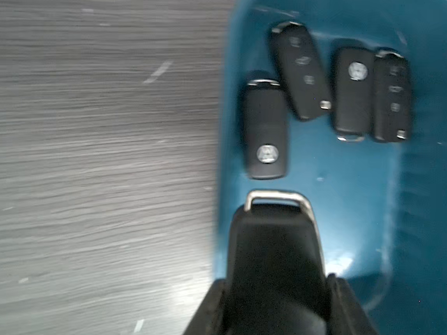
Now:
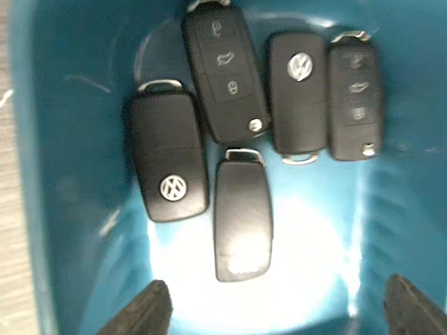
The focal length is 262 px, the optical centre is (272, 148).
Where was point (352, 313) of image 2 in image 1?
[384, 271]
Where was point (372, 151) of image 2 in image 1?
[403, 136]
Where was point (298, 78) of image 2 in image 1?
[355, 78]
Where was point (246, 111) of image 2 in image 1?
[321, 96]
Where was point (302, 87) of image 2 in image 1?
[357, 84]
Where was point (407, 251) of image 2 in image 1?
[430, 208]
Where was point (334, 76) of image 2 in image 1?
[378, 79]
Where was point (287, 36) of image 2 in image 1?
[349, 50]
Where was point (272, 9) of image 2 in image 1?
[338, 32]
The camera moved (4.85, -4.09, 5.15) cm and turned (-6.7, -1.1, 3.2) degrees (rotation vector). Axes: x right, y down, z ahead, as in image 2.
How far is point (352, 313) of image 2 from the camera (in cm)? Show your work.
Match in image 1: (384, 271)
Lens distortion: small, but non-square pixels can throw off triangulation
Depth by eye ≈ 18.2 cm
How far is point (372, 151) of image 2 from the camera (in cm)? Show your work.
Match in image 1: (403, 136)
Lens distortion: small
Without the rotation = (403, 136) rotated by (6.7, 1.1, -3.2) degrees = (409, 97)
Disparity in y = 97 - 151 = -54 px
Pixels from centre = 97 - 148 = -51 px
Depth = (focal length · move down - pixels from centre · move ahead) / disparity = (262 · (-4.09) - (-51) · 5.15) / (-54) = (-1071.58 - (-262.65)) / (-54) = -808.93 / (-54) = 15.0 cm
